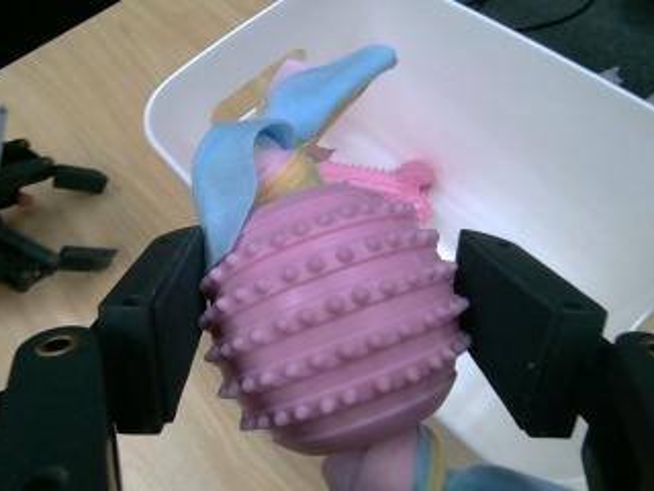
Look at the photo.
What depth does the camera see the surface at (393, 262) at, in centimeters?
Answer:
8.8 centimeters
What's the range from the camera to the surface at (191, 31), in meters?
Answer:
0.461 meters
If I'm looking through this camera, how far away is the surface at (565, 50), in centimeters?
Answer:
136.9 centimeters
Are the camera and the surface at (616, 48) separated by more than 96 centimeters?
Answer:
Yep
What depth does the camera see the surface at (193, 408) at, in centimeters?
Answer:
29.9 centimeters
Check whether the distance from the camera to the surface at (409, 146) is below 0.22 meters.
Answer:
Nope
